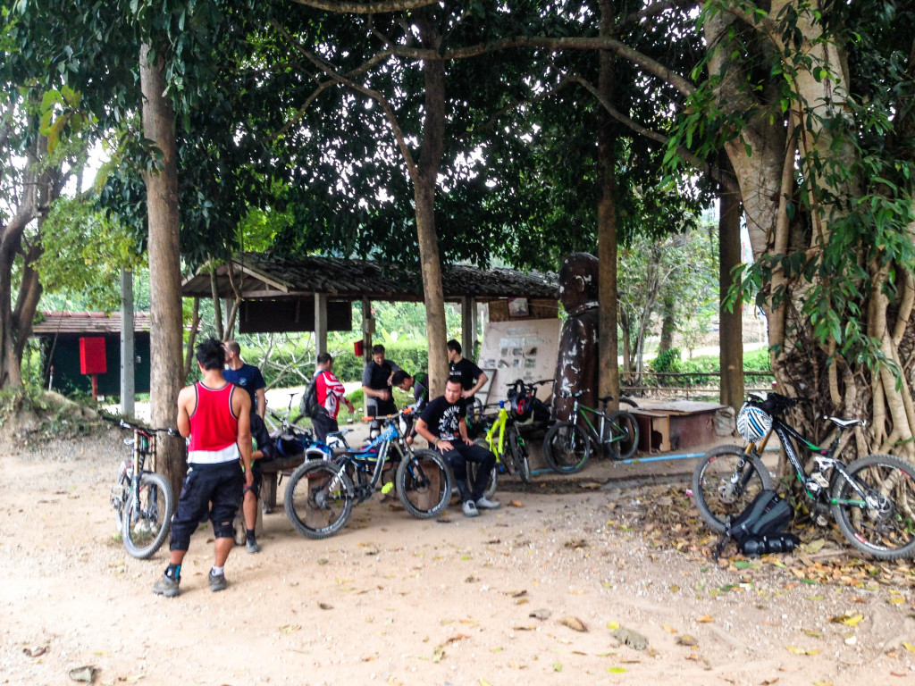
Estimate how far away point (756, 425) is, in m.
5.80
